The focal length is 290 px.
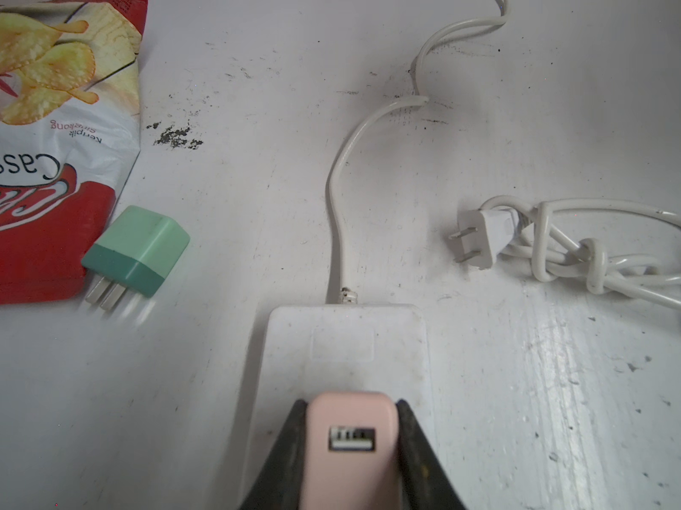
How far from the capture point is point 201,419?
156mm

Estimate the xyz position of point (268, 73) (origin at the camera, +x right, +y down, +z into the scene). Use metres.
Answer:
(-0.073, -0.174, 0.293)

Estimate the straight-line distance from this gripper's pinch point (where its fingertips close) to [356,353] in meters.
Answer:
0.038

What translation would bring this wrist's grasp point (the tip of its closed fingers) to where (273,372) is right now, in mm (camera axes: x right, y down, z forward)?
(-33, 1, 38)

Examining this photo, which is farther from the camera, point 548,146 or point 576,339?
point 548,146

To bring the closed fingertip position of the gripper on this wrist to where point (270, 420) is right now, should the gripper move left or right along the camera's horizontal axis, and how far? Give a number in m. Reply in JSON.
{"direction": "left", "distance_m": 0.032}

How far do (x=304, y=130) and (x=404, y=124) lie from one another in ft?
0.280

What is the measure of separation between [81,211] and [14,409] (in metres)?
0.114

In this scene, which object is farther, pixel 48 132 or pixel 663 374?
pixel 48 132

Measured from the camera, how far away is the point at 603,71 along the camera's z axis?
0.236 meters

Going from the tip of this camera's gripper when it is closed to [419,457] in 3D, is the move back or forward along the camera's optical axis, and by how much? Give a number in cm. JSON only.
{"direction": "back", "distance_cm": 2.6}

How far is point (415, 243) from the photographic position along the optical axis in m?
0.186

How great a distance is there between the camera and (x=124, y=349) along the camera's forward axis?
0.590 ft

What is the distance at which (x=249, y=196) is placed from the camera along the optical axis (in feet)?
0.727

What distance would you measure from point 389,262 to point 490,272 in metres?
0.061

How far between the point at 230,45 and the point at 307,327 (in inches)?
13.14

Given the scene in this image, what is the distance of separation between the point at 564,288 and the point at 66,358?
0.299 meters

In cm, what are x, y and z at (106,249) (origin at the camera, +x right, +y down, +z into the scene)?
(-14.3, -0.3, 18.1)

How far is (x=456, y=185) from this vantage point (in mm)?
202

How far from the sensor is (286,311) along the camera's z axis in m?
0.144

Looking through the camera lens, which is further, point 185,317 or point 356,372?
point 185,317

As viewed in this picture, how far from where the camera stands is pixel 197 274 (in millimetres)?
197

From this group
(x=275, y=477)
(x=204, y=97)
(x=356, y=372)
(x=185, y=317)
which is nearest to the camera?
(x=275, y=477)

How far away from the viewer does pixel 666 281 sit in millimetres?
145

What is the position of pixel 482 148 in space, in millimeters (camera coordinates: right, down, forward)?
(109, -77, 215)

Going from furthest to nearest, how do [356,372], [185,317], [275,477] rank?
[185,317], [356,372], [275,477]

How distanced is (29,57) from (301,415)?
1.079 ft
